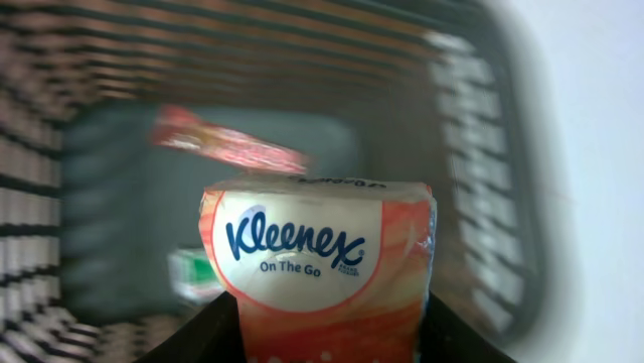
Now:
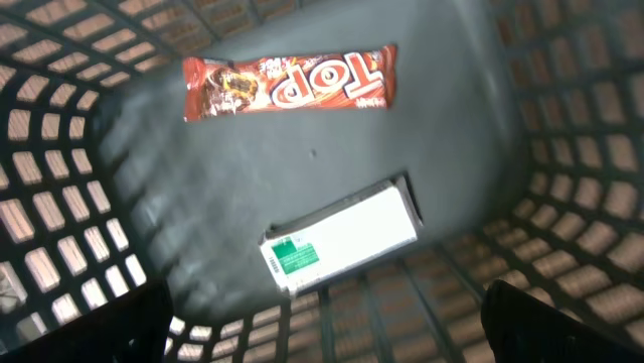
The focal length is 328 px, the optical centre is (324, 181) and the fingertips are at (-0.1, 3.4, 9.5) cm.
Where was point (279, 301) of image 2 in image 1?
[172, 309]
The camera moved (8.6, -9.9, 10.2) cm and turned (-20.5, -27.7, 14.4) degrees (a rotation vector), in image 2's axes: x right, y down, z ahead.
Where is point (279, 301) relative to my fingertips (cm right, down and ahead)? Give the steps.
Same point in image 1: (172, 309)
Lens distortion: small
With the camera's turn undone = (172, 309) rotated by (20.5, 27.7, -14.4) degrees = (362, 190)
Disparity in y = 190 − 301 = -111 px
Pixels from centre = 190 − 181 = 9 px
Depth = (focal length × move down − pixels from centre × move ahead) ÷ disparity = (328 × (-9.9) − 9 × 10.2) ÷ (-111) = (-3247.2 − 91.8) ÷ (-111) = -3339 ÷ (-111) = 30.1 cm
Right of the camera = (x − centre x) × depth ÷ focal length = (279 − 324) × 30.1 ÷ 328 = -4.1 cm
Down from the camera = (y − centre y) × depth ÷ focal length = (301 − 181) × 30.1 ÷ 328 = 11.0 cm
From the fingertips = (right, down, depth) − fingertips = (-4.1, 11.0, 30.1) − (-0.1, 3.4, 9.5) = (-4.0, 7.6, 20.6) cm
Between the fingers? no
